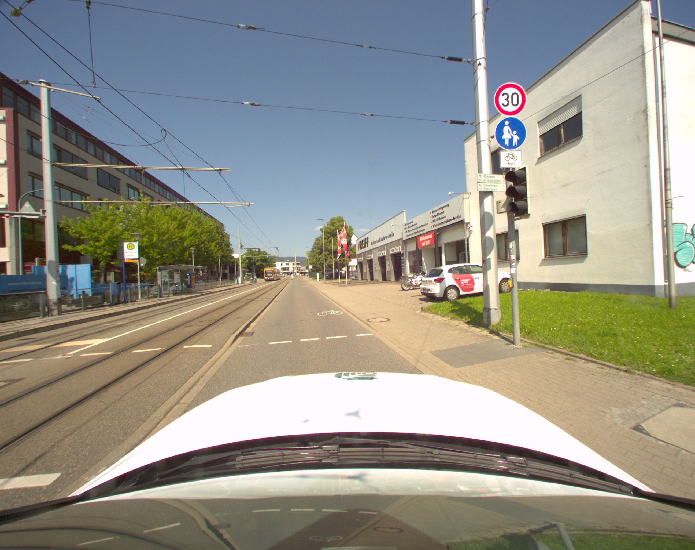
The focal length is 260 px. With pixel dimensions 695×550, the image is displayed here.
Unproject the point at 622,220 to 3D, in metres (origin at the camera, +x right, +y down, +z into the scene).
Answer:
(8.61, -1.68, 8.30)

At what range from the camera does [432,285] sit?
10.6m

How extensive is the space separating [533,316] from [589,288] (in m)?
5.16

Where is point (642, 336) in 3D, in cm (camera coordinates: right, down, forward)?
(464, 100, 417)

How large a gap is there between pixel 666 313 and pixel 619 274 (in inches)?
153

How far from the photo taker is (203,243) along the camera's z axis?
37.8 metres

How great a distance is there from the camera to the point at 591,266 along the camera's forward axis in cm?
919

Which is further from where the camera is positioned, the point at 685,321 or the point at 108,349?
the point at 108,349

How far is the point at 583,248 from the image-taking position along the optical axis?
32.2 ft

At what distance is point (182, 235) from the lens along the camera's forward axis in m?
32.4

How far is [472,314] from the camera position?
23.2 feet

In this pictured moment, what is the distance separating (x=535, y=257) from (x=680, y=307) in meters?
5.80

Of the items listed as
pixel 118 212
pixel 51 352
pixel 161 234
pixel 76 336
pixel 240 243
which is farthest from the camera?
pixel 240 243

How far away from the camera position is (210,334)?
6693 millimetres

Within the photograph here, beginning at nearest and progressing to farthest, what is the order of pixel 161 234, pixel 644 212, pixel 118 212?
pixel 644 212 < pixel 118 212 < pixel 161 234

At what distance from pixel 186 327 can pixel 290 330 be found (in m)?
3.31

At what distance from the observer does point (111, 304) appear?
14199 millimetres

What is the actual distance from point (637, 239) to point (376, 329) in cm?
851

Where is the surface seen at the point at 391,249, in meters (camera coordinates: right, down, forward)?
(4.18, -2.55, 28.15)

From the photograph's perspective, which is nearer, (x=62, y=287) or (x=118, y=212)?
(x=62, y=287)

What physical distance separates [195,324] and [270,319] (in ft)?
7.69

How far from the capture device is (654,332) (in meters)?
4.38

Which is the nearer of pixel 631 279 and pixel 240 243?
pixel 631 279
